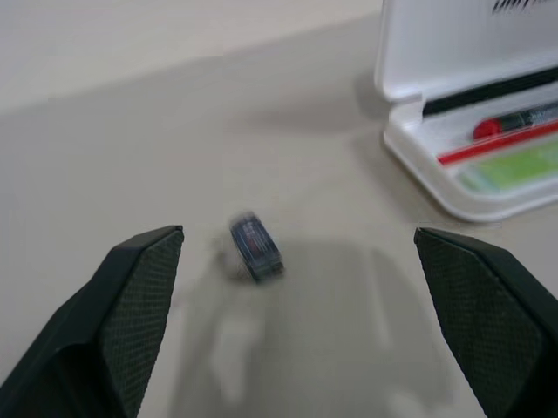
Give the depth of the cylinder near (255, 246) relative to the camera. 5.8 inches
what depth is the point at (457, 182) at 6.1 inches
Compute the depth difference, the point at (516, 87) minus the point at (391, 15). 1.5 inches
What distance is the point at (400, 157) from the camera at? 7.6 inches
